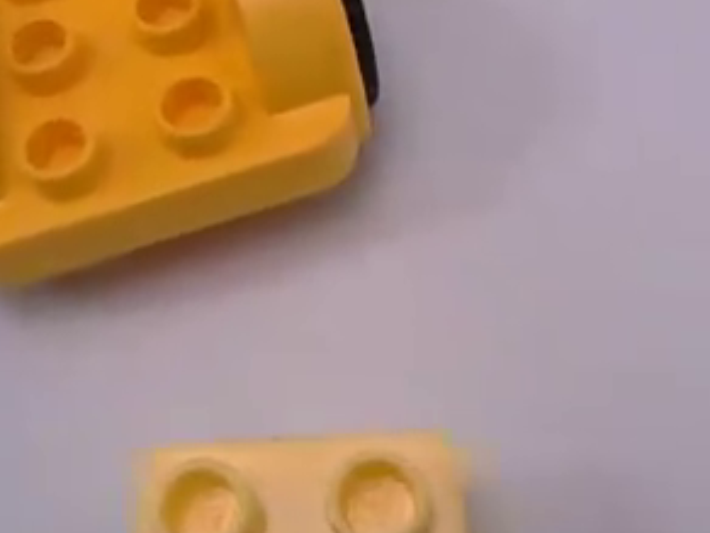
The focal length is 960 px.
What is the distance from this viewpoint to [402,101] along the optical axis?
0.440ft

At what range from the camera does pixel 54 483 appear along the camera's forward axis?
0.372 ft

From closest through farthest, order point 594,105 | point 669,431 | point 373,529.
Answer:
point 373,529, point 669,431, point 594,105

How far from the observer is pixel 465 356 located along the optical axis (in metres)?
0.116

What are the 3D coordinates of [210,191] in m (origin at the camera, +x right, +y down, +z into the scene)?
(-0.017, -0.009, 0.110)

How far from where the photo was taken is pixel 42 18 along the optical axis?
115 mm

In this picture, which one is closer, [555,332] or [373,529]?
[373,529]

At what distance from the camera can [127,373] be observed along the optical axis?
119mm

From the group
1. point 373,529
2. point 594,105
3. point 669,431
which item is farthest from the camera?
point 594,105

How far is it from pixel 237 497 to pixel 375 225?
0.048 meters

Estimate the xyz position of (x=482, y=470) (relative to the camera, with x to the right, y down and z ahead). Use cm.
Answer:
(1.4, 2.3, 10.9)

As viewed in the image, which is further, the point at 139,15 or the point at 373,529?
the point at 139,15

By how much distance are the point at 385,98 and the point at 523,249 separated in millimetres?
30

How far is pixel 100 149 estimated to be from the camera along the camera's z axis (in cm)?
10.7

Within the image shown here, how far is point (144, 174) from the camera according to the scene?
0.109m

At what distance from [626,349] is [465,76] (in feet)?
0.148

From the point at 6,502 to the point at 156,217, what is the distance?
3.9 cm

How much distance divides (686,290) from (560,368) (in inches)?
0.73

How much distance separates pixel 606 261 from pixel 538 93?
0.027 m

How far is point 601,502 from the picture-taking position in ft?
0.348

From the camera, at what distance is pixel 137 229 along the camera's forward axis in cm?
11.2

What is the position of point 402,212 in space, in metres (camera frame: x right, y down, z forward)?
(0.006, -0.007, 0.126)
